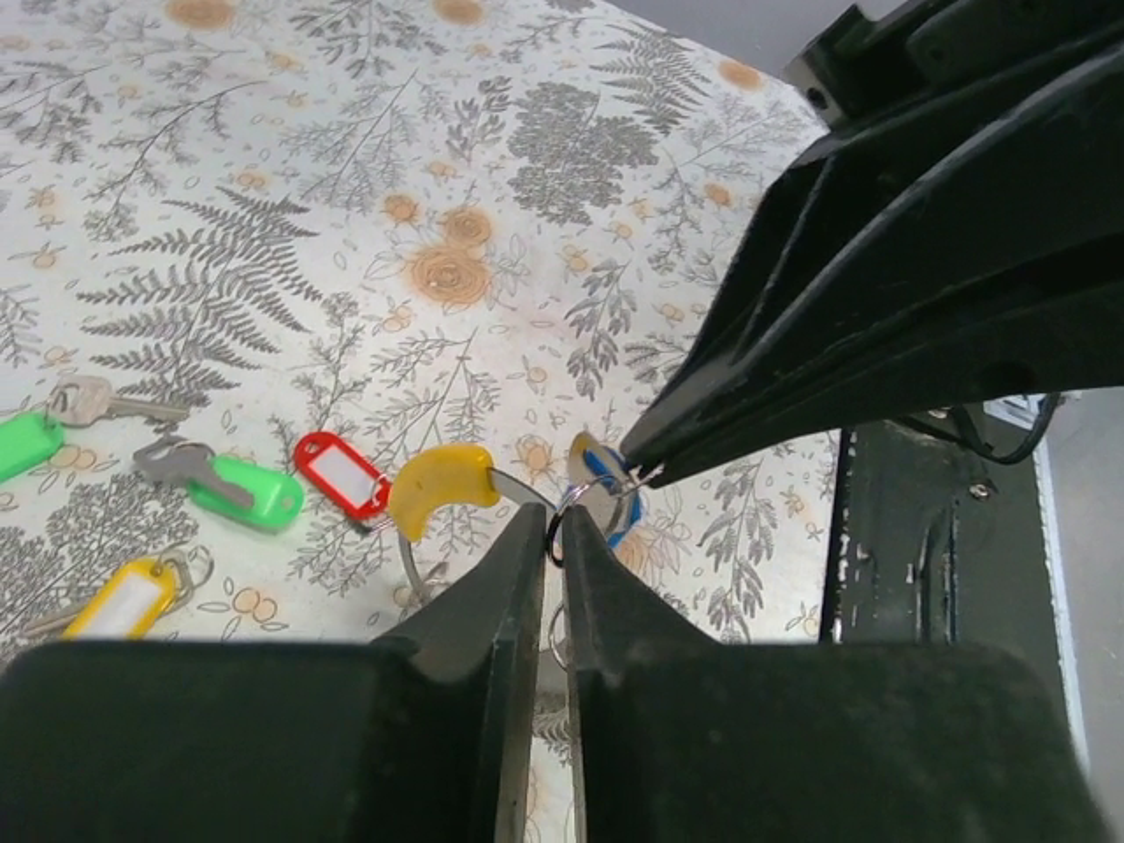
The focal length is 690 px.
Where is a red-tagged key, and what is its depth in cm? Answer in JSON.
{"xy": [334, 466], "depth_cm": 29.0}
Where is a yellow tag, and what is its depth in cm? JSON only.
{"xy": [446, 475], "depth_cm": 19.5}
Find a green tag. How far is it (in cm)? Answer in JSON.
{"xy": [278, 492], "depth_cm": 27.0}
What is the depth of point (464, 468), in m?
0.192
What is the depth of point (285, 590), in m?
0.262
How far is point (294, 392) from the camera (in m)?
0.308
